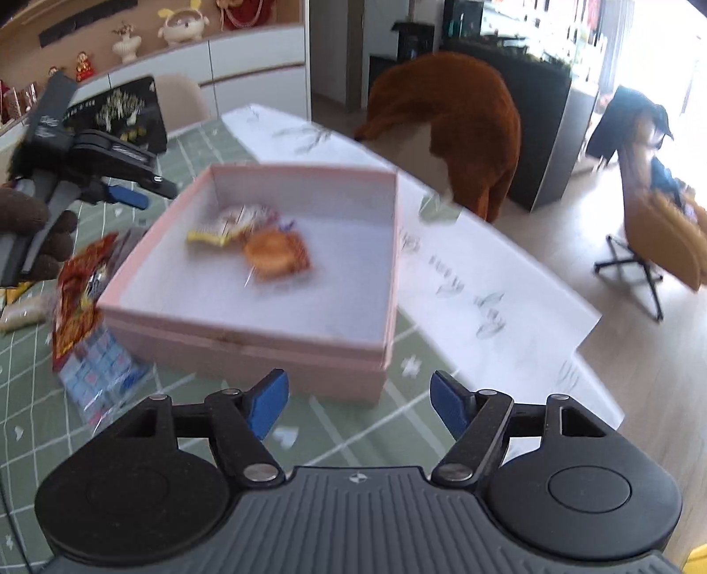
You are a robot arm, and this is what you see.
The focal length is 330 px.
A string stretched from the brown-covered chair near 460,127 to the spot at pixel 85,170 would measure 33 inches.
The camera is separated from the round orange cake packet near 276,253 by 11 inches.
The round orange cake packet near 276,253 and the red snack bag near 80,291 are 9 inches apart.
Looking at the pink box near 354,353 and the brown-covered chair near 460,127, what sits nearer the lens is the pink box.
Between the spot at pixel 270,174 and the spot at pixel 111,286, the one lying at greater depth is the spot at pixel 270,174.
The pink box near 354,353 and the spot at pixel 288,405 sit about 3 inches from each other.
Straight-line distance, the spot at pixel 485,347 to the spot at pixel 111,286: 11 inches.
